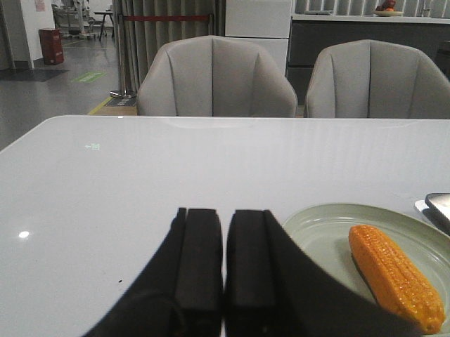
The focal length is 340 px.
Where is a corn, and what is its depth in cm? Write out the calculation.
Location: (401, 288)
Edges: (374, 297), (413, 263)
Apparent size = √((413 - 374)² + (297 - 263)²) = 52 px
Actual size ≈ 4.7 cm
Distance = focal length · actual size / apparent size = 340 · 4.7 / 52 = 30.7 cm
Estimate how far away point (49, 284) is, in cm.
34.8
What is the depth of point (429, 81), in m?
1.081
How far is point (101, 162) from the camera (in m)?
0.614
